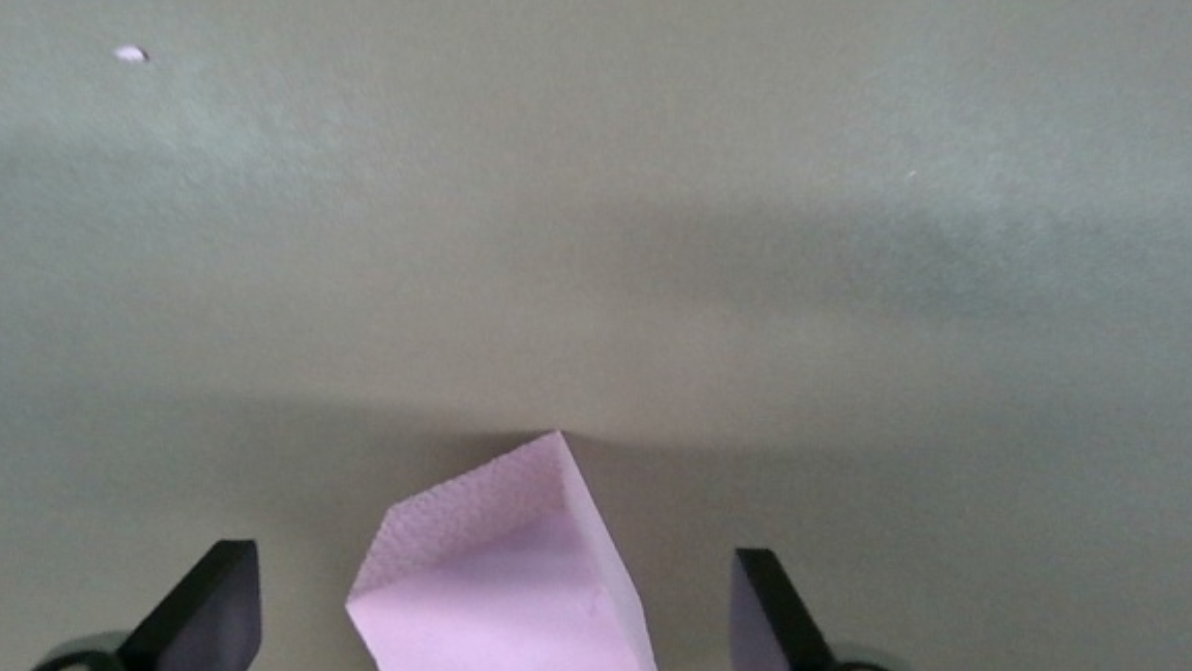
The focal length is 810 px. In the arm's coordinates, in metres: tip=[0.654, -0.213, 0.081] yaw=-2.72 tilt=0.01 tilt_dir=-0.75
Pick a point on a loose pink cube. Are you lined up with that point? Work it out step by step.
Loose pink cube: at (510, 609)
Where the gripper would land: (503, 538)
Gap right in the image ≈ 0.002 m
Gap up in the image ≈ -0.018 m
Image right, in the arm's axes = (cos(yaw), sin(yaw)) = (cos(-2.72), sin(-2.72)) = (-0.912, -0.409)
Image up, in the arm's axes = (-sin(yaw), cos(yaw)) = (0.409, -0.912)
Move = gap right × image right + gap up × image up = 0.002 × (-0.912, -0.409) + (-0.018) × (0.409, -0.912) = (-0.009, 0.016) m
New position = tip + move = (0.654, -0.213) + (-0.009, 0.016) = (0.645, -0.197) m
Length of the move = √((-0.009)² + 0.016²) = 0.018 m
Lined up (within 0.02 m)? 0.018 < 0.02, so yes
